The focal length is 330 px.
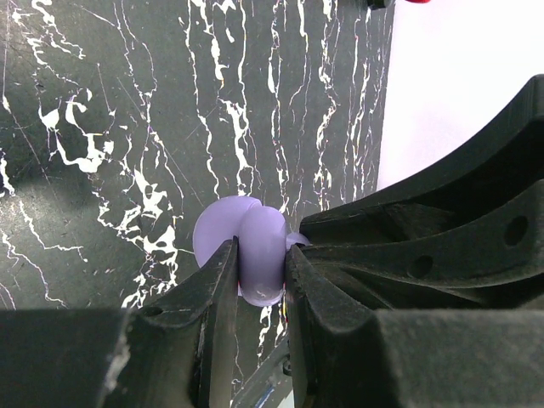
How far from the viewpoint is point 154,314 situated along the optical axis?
0.070 meters

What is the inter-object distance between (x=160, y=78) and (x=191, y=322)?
7.54 inches

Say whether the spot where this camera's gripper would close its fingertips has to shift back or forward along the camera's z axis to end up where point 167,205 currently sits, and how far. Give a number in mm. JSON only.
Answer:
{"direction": "forward", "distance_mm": 93}

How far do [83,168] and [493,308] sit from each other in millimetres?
199

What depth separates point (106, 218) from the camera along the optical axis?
0.677 feet

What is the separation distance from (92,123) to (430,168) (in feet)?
0.572

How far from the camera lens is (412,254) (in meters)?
0.110

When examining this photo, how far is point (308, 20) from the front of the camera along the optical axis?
1.102 ft

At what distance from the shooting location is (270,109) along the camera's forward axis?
319mm

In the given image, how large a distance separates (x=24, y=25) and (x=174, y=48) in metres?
0.086

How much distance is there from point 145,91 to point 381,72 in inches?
17.62

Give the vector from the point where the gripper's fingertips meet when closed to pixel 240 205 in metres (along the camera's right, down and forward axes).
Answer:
(-0.010, -0.019, 0.002)

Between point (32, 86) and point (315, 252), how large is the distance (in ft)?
0.514

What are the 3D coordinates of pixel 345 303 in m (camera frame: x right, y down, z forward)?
(0.019, 0.024, 0.081)

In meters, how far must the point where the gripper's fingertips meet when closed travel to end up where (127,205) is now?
0.112

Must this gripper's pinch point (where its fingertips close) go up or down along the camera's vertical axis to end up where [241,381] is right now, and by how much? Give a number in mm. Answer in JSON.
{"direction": "down", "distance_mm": 190}

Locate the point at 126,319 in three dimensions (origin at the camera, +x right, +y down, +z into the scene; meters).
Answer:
(-0.017, 0.013, 0.039)

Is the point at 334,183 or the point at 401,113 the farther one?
the point at 401,113

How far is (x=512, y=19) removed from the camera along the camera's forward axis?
18.75 inches

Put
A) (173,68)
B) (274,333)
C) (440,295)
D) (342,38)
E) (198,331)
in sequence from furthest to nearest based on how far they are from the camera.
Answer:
(274,333) → (342,38) → (173,68) → (440,295) → (198,331)

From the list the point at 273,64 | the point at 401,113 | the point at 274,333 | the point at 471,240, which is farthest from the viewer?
the point at 401,113

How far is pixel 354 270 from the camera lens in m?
0.137

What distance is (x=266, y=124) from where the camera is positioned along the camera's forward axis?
0.318 metres

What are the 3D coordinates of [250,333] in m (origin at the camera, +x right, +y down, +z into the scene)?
(-0.018, 0.147, 0.384)

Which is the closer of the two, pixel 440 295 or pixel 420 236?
pixel 440 295

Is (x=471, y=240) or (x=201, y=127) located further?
(x=201, y=127)

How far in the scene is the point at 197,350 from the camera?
6.2cm
